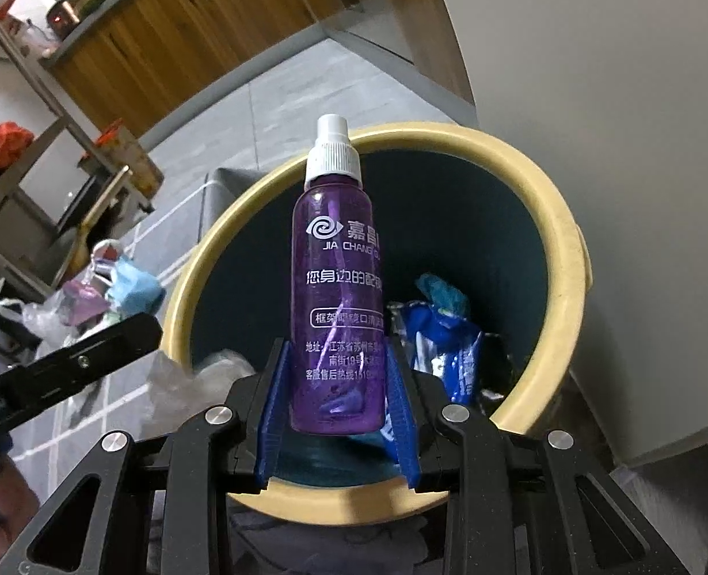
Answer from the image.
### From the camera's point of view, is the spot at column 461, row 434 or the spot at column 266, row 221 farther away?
The spot at column 266, row 221

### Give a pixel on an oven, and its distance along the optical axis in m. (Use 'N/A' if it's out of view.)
N/A

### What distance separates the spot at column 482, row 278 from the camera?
0.298 m

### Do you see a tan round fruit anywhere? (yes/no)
No

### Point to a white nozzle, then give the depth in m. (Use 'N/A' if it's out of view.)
column 332, row 159, 0.128 m

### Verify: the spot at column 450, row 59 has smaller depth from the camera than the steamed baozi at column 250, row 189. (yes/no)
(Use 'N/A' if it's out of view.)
N/A

